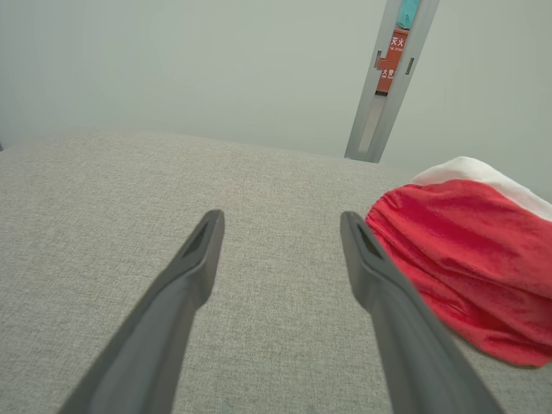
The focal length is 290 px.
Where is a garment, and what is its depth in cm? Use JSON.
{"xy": [525, 281], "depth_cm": 18.5}
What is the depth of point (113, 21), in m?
0.617
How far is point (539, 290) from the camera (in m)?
0.181
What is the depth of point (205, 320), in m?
0.200
